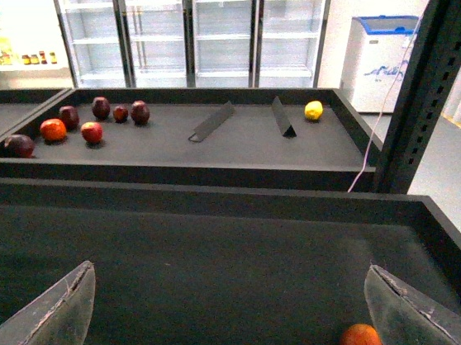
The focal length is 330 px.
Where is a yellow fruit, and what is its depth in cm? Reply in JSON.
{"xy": [314, 110], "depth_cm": 129.3}
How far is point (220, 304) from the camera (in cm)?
59.0
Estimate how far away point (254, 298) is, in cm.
60.1
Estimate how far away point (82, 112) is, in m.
1.462
